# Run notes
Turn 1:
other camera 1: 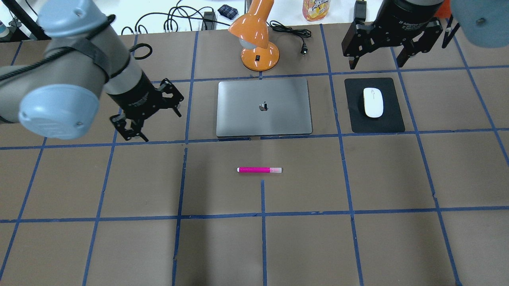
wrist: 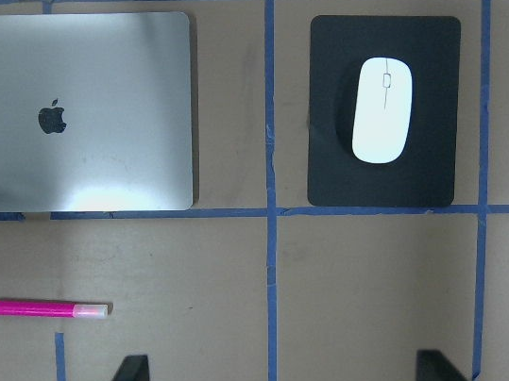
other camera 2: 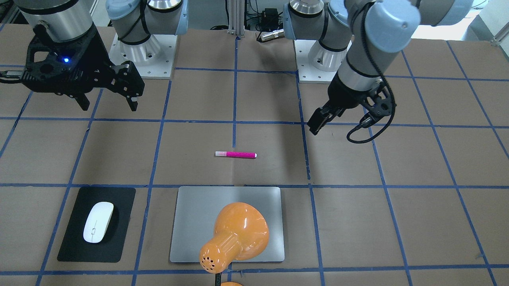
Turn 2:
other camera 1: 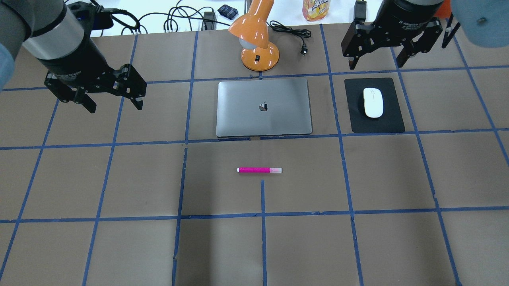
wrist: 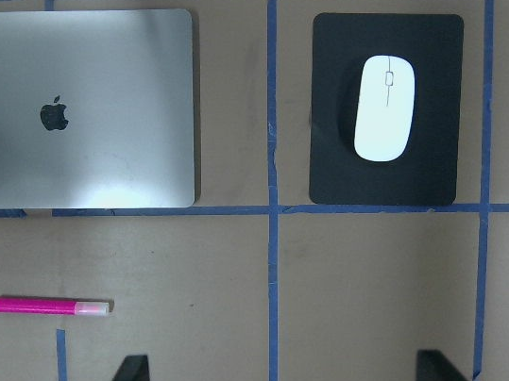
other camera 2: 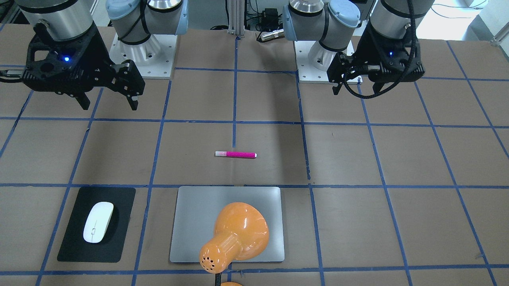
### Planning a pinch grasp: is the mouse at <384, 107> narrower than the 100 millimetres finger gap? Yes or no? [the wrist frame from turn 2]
yes

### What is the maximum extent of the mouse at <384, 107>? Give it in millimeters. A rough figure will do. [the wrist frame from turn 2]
111 millimetres

